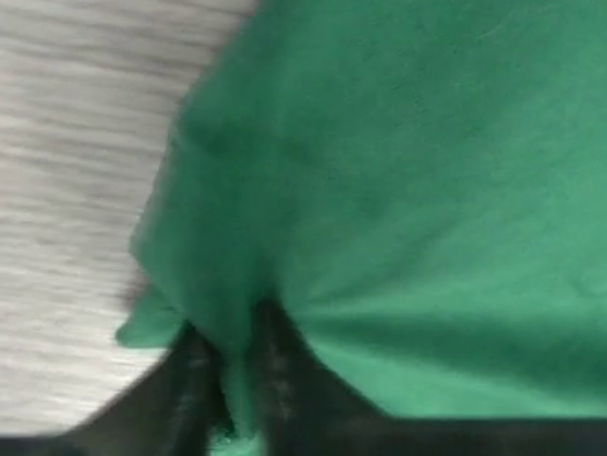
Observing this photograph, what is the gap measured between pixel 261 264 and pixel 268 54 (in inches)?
1.80

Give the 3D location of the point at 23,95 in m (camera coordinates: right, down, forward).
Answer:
(-0.043, -0.020, 0.108)

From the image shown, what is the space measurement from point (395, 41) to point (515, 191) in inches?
1.40

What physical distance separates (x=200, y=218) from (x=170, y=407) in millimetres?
42

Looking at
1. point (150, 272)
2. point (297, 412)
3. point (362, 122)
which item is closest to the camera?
point (297, 412)

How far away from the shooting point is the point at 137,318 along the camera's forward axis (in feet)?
0.497

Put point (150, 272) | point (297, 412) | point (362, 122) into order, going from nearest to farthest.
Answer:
point (297, 412) → point (362, 122) → point (150, 272)

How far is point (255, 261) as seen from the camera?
13.4cm

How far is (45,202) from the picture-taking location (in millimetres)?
126

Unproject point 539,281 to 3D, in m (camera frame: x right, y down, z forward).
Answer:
(0.044, 0.010, 0.138)

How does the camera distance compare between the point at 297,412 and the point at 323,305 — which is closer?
the point at 297,412

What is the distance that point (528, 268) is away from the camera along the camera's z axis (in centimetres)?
13.5

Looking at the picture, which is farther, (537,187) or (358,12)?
(537,187)

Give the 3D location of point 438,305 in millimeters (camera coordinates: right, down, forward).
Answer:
(26, 15, 144)

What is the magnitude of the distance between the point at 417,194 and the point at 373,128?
1.6 centimetres

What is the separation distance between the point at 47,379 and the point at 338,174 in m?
0.099

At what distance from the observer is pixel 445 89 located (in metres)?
0.107

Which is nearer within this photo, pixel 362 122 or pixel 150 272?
pixel 362 122

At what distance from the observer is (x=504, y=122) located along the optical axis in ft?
0.364

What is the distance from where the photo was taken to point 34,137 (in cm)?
11.4

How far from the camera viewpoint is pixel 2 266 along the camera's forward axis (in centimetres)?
14.0

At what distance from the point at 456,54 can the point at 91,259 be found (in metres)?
0.077

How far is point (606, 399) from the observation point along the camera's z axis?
0.166 meters
